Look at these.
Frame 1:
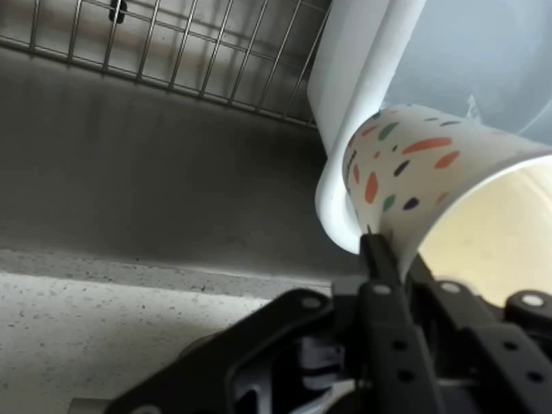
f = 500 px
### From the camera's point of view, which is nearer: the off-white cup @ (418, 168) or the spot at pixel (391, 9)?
off-white cup @ (418, 168)

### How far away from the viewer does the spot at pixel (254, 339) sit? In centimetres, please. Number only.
10.5

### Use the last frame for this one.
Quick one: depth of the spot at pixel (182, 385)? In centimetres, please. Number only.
9.2

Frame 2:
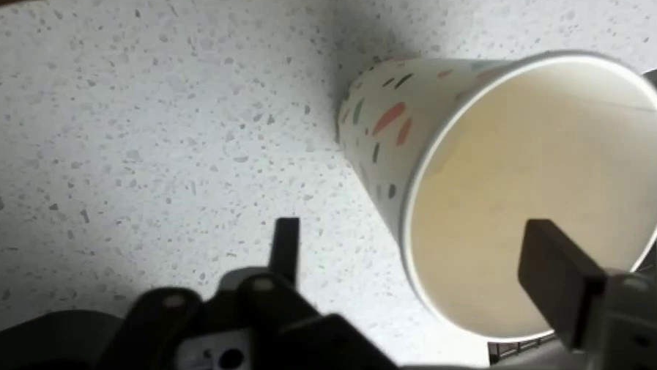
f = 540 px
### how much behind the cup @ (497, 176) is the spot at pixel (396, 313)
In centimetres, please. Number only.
6.9

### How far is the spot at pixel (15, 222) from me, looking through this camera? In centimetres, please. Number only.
22.3

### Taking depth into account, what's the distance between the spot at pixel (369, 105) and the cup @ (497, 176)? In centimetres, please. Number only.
6.4

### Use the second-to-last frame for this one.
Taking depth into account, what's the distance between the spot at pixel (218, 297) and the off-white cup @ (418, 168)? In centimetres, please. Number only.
16.4

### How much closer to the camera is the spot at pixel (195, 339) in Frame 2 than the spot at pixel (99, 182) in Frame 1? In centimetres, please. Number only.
22.4

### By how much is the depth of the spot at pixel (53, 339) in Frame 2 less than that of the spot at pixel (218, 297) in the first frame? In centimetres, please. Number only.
12.4

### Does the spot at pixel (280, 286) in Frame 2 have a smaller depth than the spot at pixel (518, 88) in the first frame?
Yep

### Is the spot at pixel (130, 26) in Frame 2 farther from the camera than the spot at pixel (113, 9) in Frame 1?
Nope

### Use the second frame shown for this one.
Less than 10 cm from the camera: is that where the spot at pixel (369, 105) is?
Nope

